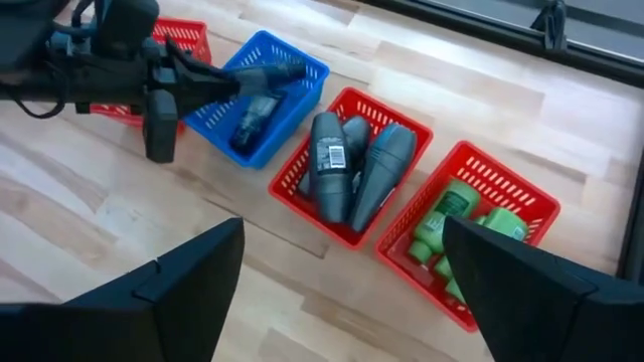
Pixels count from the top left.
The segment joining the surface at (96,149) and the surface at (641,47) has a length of 71 cm.
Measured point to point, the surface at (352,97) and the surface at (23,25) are 29 cm apart.
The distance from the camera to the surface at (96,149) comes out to 44 cm.
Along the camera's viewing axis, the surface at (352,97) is 37 cm out.
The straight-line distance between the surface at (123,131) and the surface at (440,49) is 45 cm.
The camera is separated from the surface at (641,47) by 40 cm.
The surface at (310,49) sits 46 cm from the camera.
